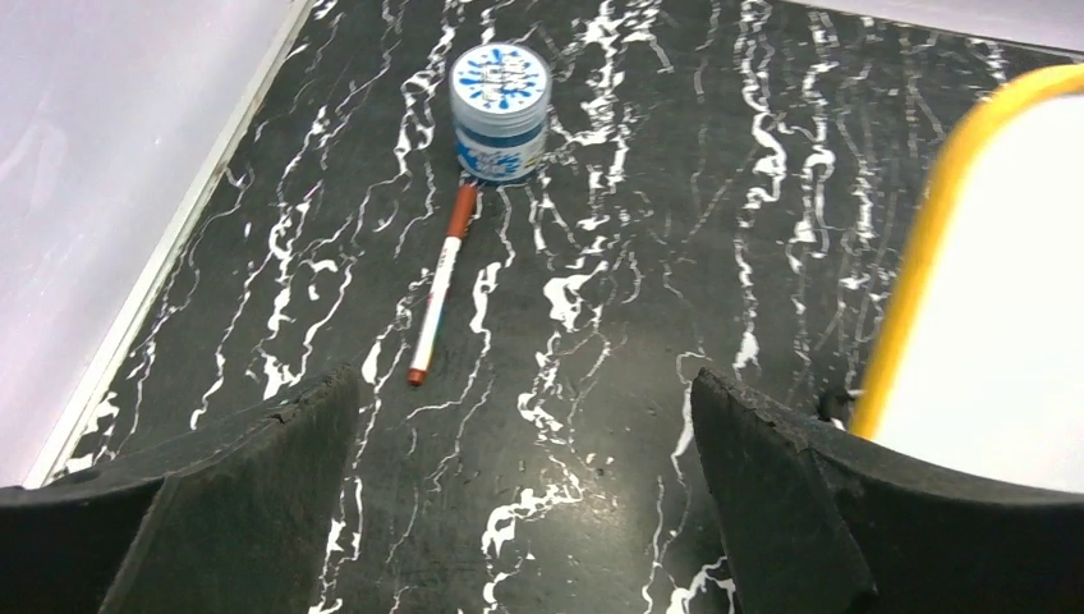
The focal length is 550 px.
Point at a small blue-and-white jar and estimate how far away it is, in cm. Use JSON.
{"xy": [503, 83], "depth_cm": 34.9}
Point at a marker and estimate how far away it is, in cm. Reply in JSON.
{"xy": [468, 191], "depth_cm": 38.5}
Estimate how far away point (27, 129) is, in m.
0.30
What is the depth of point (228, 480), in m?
0.09
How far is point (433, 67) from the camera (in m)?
0.45
